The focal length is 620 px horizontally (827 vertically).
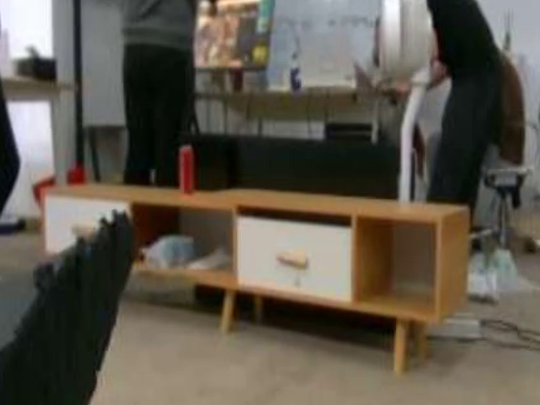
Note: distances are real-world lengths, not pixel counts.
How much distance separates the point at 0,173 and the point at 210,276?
100.0 cm

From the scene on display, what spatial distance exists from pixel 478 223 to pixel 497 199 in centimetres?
18.1

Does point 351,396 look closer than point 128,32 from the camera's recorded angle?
Yes

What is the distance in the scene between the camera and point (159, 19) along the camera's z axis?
9.925ft

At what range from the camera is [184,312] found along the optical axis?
246.8 cm

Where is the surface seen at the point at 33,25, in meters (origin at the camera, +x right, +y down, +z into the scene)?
(-1.502, -0.848, 4.162)

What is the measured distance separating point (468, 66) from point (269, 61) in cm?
110.5

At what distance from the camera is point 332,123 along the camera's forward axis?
351.3cm

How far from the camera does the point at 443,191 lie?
304.0 centimetres

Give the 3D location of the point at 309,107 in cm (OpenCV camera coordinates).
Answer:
(22.9, -39.3, 341.8)

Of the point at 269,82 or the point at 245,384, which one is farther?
the point at 269,82

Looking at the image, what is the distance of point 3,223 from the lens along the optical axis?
13.067 ft

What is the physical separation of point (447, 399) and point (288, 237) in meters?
0.652

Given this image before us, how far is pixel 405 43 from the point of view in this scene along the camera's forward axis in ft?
7.717

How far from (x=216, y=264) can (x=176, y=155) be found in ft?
2.863

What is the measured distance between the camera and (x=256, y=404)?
5.442 feet

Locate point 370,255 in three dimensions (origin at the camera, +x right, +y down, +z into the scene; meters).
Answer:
(0.328, 0.128, 1.957)

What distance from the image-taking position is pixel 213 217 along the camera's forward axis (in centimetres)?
230.7

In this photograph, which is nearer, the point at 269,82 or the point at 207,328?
the point at 207,328

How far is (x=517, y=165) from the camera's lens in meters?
3.429

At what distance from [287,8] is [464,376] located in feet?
12.168
